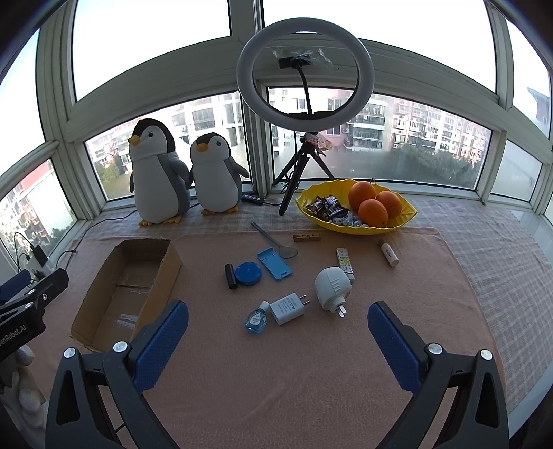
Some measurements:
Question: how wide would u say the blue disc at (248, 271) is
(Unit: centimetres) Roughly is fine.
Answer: 5 centimetres.

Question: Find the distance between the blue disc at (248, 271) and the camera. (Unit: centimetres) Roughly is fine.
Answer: 40 centimetres.

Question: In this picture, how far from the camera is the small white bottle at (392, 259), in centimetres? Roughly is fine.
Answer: 39 centimetres.

